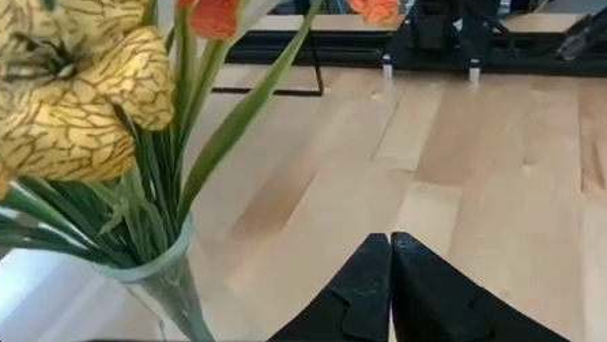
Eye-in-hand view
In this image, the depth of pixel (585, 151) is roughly 384 mm.
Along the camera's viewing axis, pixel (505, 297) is 293 mm out.
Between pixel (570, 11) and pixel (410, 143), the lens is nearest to pixel (410, 143).
